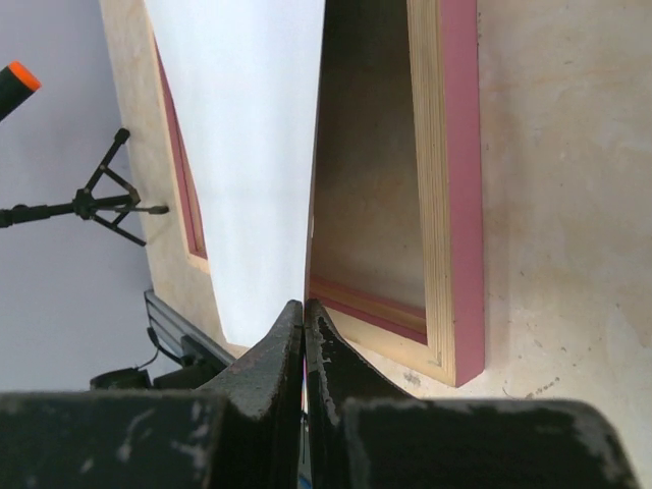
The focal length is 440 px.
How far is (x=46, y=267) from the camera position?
654 mm

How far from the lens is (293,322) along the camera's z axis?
11.9 centimetres

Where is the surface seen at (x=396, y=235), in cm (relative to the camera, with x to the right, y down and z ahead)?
(3.5, -0.4, 22.1)

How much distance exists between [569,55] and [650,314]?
0.085m

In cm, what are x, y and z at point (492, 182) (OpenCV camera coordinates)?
(6.5, -2.4, 17.2)

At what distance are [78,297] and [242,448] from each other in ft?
2.462

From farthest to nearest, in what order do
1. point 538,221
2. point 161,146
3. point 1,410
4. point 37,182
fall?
point 37,182 → point 161,146 → point 538,221 → point 1,410

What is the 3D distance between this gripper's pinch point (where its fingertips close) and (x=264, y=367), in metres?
0.061

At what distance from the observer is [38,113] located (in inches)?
24.62

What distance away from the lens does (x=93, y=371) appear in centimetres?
71.0

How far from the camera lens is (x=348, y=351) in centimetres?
9.8

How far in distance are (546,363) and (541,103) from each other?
96 millimetres

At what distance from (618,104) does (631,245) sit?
4.3 cm

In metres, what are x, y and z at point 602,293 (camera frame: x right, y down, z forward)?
(0.092, 0.016, 0.147)

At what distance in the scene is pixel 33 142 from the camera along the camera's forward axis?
2.055ft

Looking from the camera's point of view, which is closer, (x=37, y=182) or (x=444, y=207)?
(x=444, y=207)

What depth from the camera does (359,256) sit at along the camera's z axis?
9.79 inches

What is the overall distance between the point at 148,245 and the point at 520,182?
0.604 metres

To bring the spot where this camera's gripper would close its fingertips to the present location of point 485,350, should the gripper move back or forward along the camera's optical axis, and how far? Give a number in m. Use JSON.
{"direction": "forward", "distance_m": 0.042}

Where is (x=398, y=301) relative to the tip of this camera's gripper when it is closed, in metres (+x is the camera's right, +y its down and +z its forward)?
(0.044, 0.008, 0.080)

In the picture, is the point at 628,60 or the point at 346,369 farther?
the point at 628,60

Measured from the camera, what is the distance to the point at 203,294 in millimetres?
496

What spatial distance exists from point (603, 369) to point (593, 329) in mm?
14

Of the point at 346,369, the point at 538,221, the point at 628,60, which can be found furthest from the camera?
the point at 538,221

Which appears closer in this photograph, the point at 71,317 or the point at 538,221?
the point at 538,221

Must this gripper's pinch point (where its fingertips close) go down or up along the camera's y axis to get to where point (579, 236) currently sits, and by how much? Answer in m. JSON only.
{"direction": "up", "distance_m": 0.024}

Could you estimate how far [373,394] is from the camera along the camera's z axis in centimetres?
7.5
